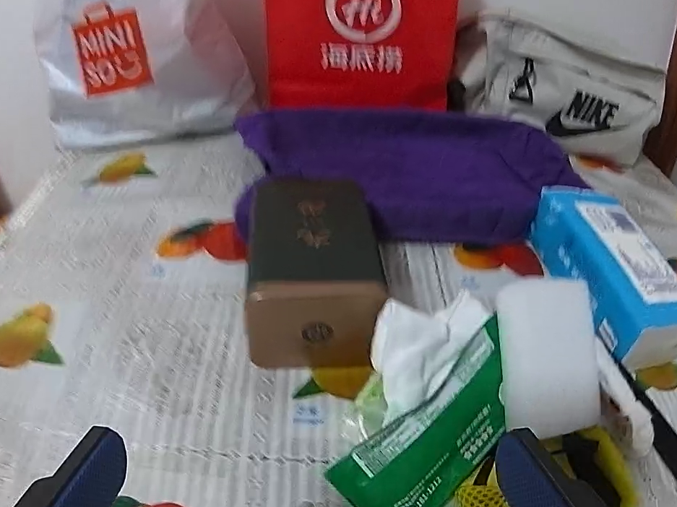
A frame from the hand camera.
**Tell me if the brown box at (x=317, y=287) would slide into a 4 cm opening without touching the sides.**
No.

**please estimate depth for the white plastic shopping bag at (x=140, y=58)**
Roughly 38.7 cm.

